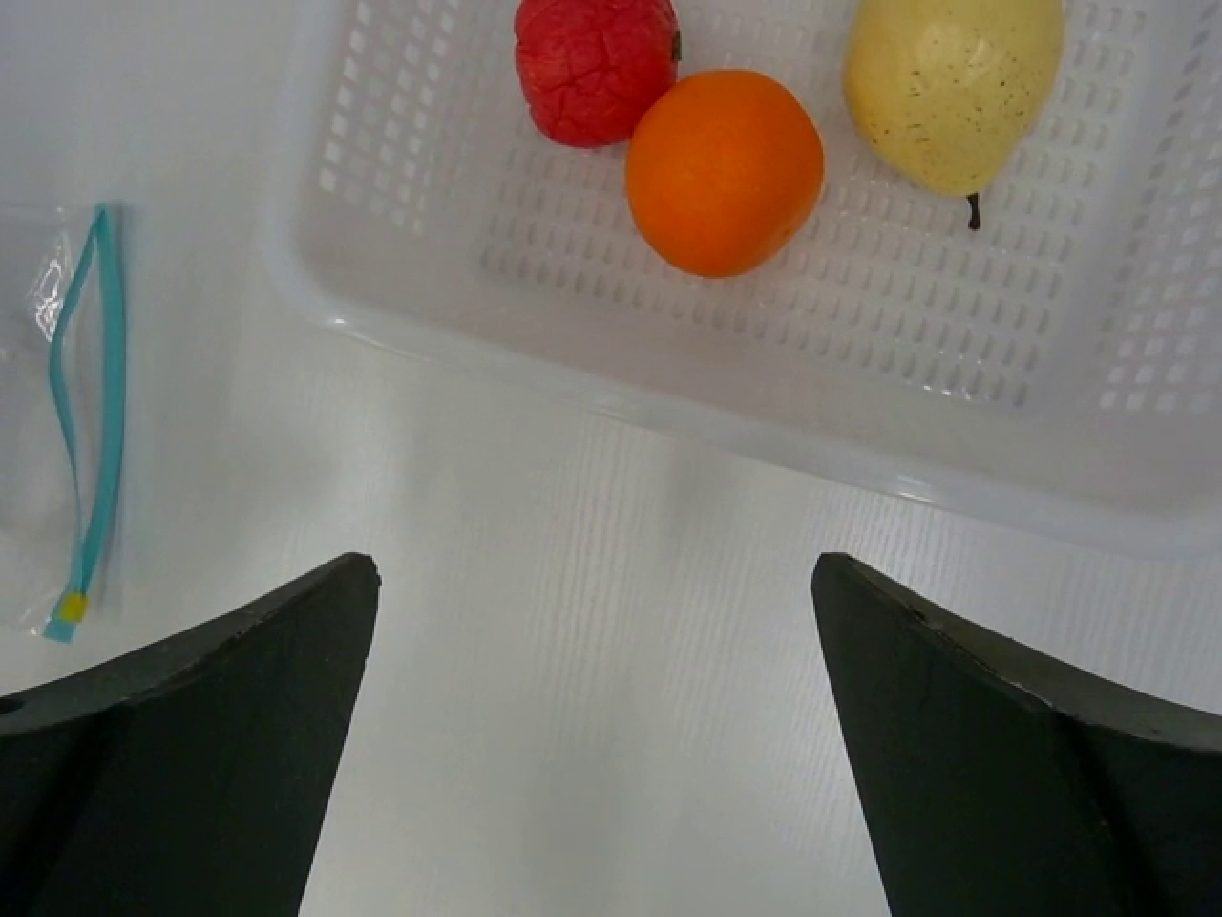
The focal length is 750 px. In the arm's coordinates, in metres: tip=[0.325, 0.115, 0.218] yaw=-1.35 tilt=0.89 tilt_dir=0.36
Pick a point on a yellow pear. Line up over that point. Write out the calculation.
Yellow pear: at (951, 77)
Where the gripper would land: (669, 512)
Error right in the picture ≈ 0.103 m
Error up in the picture ≈ 0.157 m
Picture right, in the arm's axes = (cos(yaw), sin(yaw)) = (cos(-1.35), sin(-1.35)) = (0.219, -0.976)
Picture up, in the arm's axes = (-sin(yaw), cos(yaw)) = (0.976, 0.219)
Move = error right × picture right + error up × picture up = 0.103 × (0.219, -0.976) + 0.157 × (0.976, 0.219) = (0.176, -0.066) m
Goal = tip + move = (0.325, 0.115) + (0.176, -0.066) = (0.501, 0.049) m
Length of the move = √(0.176² + (-0.066)²) = 0.188 m
Lined up before the move (within 0.02 m)? 0.188 ≥ 0.02, so no
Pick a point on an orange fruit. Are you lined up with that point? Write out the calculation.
Orange fruit: at (728, 174)
Where the gripper would land: (669, 512)
Error right in the picture ≈ 0.026 m
Error up in the picture ≈ 0.125 m
Picture right, in the arm's axes = (cos(yaw), sin(yaw)) = (cos(-1.35), sin(-1.35)) = (0.219, -0.976)
Picture up, in the arm's axes = (-sin(yaw), cos(yaw)) = (0.976, 0.219)
Move = error right × picture right + error up × picture up = 0.026 × (0.219, -0.976) + 0.125 × (0.976, 0.219) = (0.128, 0.002) m
Goal = tip + move = (0.325, 0.115) + (0.128, 0.002) = (0.453, 0.117) m
Length of the move = √(0.128² + 0.002²) = 0.128 m
Lined up (within 0.02 m)? 0.128 ≥ 0.02, so no
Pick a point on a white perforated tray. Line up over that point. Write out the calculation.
White perforated tray: at (1070, 327)
Where the gripper would land: (669, 512)
Error right in the picture ≈ 0.170 m
Error up in the picture ≈ 0.082 m
Picture right, in the arm's axes = (cos(yaw), sin(yaw)) = (cos(-1.35), sin(-1.35)) = (0.219, -0.976)
Picture up, in the arm's axes = (-sin(yaw), cos(yaw)) = (0.976, 0.219)
Move = error right × picture right + error up × picture up = 0.170 × (0.219, -0.976) + 0.082 × (0.976, 0.219) = (0.117, -0.148) m
Goal = tip + move = (0.325, 0.115) + (0.117, -0.148) = (0.442, -0.033) m
Length of the move = √(0.117² + (-0.148)²) = 0.189 m
Lined up before the move (within 0.02 m)? 0.189 ≥ 0.02, so no
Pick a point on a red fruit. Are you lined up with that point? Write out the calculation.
Red fruit: at (598, 65)
Where the gripper would land: (669, 512)
Error right in the picture ≈ -0.022 m
Error up in the picture ≈ 0.174 m
Picture right, in the arm's axes = (cos(yaw), sin(yaw)) = (cos(-1.35), sin(-1.35)) = (0.219, -0.976)
Picture up, in the arm's axes = (-sin(yaw), cos(yaw)) = (0.976, 0.219)
Move = error right × picture right + error up × picture up = -0.022 × (0.219, -0.976) + 0.174 × (0.976, 0.219) = (0.165, 0.060) m
Goal = tip + move = (0.325, 0.115) + (0.165, 0.060) = (0.490, 0.175) m
Length of the move = √(0.165² + 0.060²) = 0.176 m
Lined up (within 0.02 m)? 0.176 ≥ 0.02, so no
